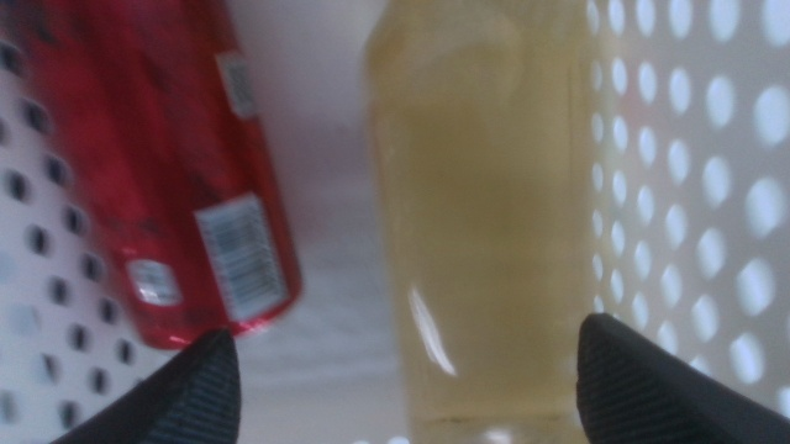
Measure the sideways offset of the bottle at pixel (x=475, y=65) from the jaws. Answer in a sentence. The sideways correction needed to align the end effector with the bottle at pixel (x=475, y=65) is 1.0 in to the right.
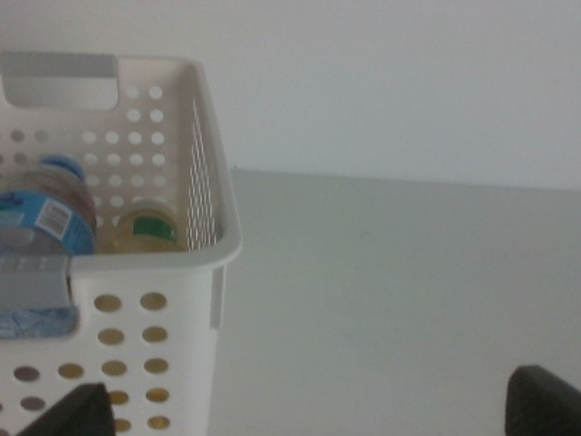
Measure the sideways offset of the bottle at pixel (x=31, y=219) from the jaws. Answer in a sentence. The sideways correction needed to align the end effector with the bottle at pixel (x=31, y=219) is 5.2 in to the left.
